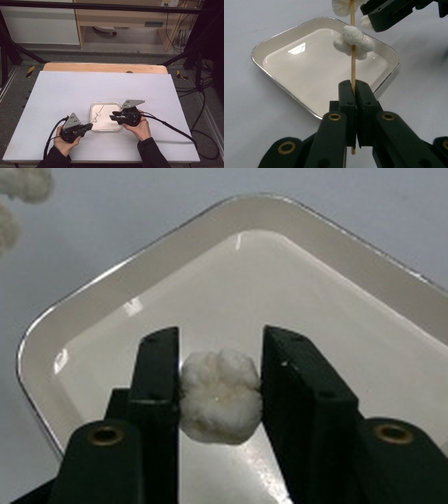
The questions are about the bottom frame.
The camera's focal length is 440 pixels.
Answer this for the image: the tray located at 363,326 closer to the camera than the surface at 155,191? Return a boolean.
True
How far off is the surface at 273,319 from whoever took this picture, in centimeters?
Roughly 19.7 centimeters
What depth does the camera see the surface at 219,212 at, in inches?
Roughly 8.7 inches
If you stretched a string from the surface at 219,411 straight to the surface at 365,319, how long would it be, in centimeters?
Roughly 12.4 centimeters
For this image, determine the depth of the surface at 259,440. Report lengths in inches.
Roughly 6.4 inches
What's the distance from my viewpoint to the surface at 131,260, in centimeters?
Roughly 20.3 centimeters
